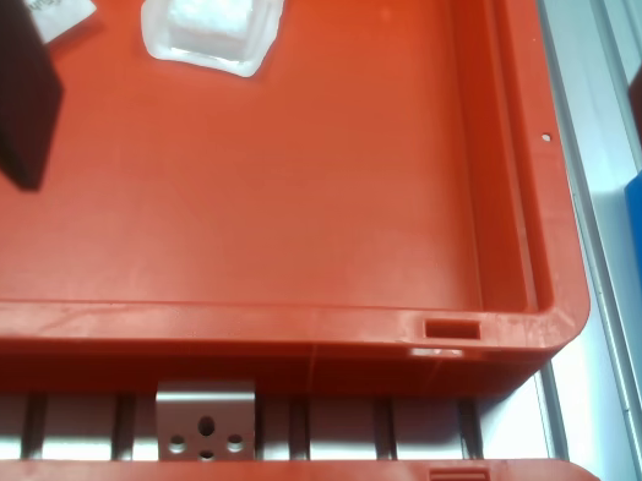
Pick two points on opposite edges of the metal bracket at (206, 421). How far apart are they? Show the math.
True size: about 4.0 cm
Edge pixels: (157, 421), (254, 421)
Size in the image = 254 - 157 = 97 px
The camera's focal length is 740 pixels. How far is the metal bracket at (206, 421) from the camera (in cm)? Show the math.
Depth = focal length * true size / size in the image = 740 * 4.0 / 97 = 30.5 cm
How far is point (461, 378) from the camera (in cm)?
32.5
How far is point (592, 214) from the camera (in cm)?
41.2
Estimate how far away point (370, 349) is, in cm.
29.0
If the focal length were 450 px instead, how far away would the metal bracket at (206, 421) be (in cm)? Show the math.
Depth = focal length * true size / size in the image = 450 * 4.0 / 97 = 18.6 cm
